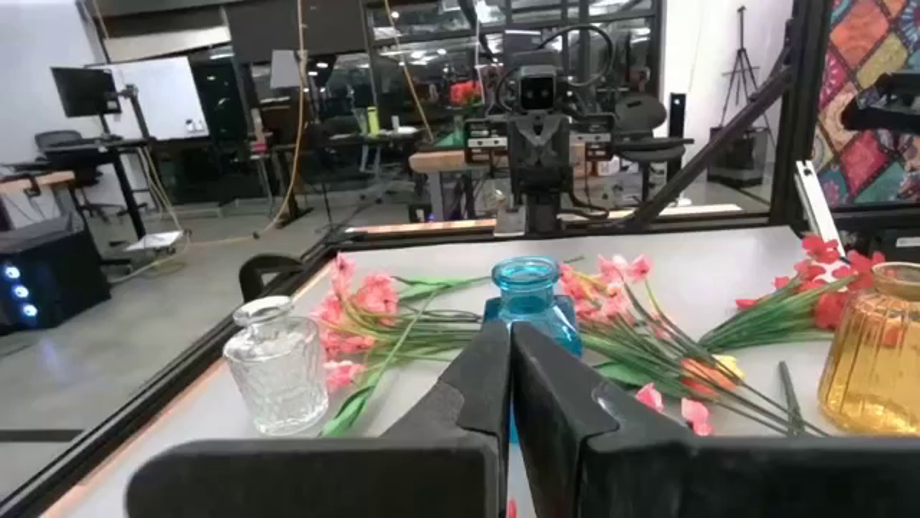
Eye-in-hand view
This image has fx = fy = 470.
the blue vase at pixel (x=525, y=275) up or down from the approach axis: down
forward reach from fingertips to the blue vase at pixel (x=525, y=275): 19.1 centimetres
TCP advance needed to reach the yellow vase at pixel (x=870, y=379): 16.8 centimetres
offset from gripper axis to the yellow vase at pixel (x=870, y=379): right: 26.1 centimetres, down: 12.3 centimetres
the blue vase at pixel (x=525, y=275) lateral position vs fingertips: right: 2.9 centimetres
